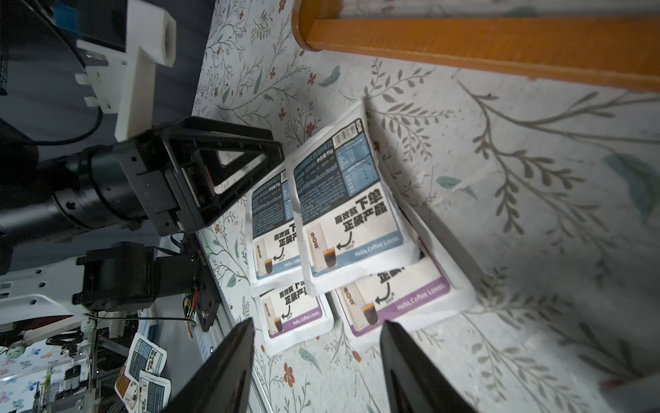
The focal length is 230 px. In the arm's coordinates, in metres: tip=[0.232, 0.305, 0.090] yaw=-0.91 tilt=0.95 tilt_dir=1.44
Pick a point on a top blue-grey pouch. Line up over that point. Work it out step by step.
Top blue-grey pouch: at (348, 214)
Where the gripper would land: (322, 334)
Error right in the picture ~ -0.032 m (measured parallel to the ground, though from here the point appears right of the landing spot)
Error up in the picture ~ 0.054 m
Picture right, in the arm's axes = (cos(yaw), sin(yaw)) = (cos(-0.91), sin(-0.91)) = (0.614, -0.790)
Picture up, in the arm's axes = (-sin(yaw), cos(yaw)) = (0.790, 0.614)
Move = error right * picture right + error up * picture up = -0.032 * (0.614, -0.790) + 0.054 * (0.790, 0.614) = (0.023, 0.058) m
Goal = tip + move = (0.232, 0.305) + (0.023, 0.058) = (0.255, 0.363) m
Distance to move = sqrt(0.023**2 + 0.058**2) = 0.062 m
Lined up before moving (within 0.02 m)? 0.062 >= 0.02, so no
